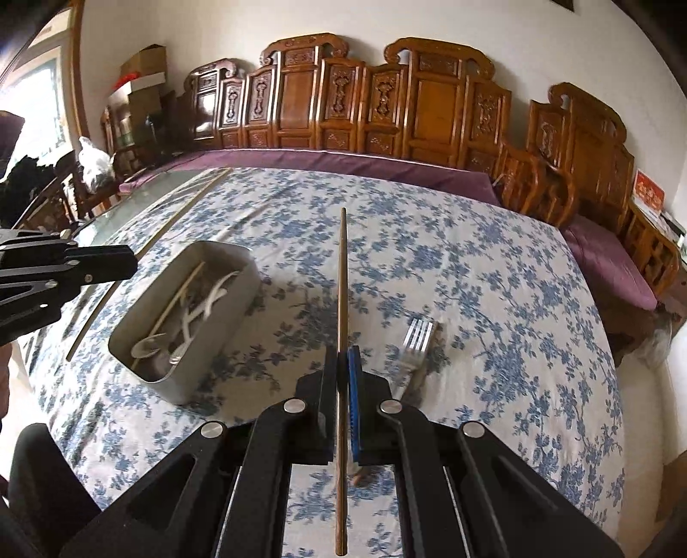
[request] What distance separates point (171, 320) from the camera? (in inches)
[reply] about 11.7 inches
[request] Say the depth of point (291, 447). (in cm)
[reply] about 6.6 centimetres
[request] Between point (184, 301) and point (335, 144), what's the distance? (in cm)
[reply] about 115.4 centimetres
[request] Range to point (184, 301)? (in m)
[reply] about 0.313 metres
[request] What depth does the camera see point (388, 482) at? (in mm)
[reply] about 181 millimetres
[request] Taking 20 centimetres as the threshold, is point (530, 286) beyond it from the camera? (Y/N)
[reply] Y
